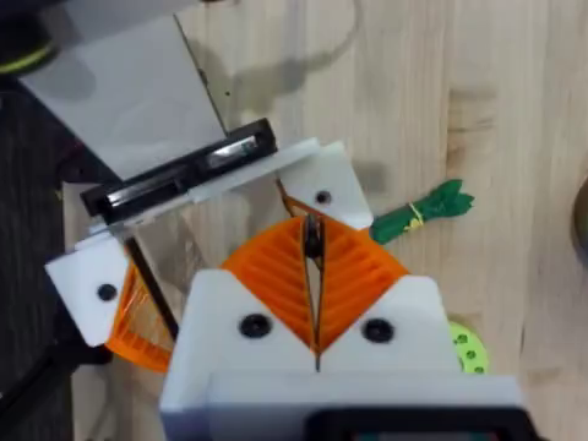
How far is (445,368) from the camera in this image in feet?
0.391

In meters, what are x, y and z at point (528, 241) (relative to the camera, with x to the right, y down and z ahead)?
(0.235, 0.021, 0.443)

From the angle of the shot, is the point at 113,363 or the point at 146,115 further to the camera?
the point at 113,363

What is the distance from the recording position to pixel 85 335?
0.813ft

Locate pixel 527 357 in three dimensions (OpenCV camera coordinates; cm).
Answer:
(24.1, 14.1, 45.8)

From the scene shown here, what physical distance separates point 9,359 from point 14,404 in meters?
1.095

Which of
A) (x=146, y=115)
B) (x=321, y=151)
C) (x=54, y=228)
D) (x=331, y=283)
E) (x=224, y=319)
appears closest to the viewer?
(x=224, y=319)

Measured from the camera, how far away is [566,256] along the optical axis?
44.7 cm

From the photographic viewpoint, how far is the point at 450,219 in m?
0.436

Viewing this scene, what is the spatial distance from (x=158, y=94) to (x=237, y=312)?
0.100 meters

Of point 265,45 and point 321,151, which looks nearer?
point 321,151

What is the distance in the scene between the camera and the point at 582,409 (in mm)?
469

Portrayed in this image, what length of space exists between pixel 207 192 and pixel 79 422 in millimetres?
340

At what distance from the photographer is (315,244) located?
18.4 centimetres

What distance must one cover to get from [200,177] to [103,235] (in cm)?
6.5

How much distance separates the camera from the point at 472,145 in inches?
16.86

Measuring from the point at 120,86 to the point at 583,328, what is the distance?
49.2cm

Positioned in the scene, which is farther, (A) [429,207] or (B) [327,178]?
(A) [429,207]

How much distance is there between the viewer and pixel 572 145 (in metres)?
0.433

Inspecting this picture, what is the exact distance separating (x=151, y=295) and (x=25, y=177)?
1157mm

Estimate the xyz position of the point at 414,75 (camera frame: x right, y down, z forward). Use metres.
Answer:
(0.114, -0.137, 0.418)

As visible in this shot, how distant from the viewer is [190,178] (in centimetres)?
23.2

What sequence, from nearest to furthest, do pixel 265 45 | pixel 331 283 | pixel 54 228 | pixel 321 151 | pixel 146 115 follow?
pixel 331 283 < pixel 146 115 < pixel 321 151 < pixel 265 45 < pixel 54 228
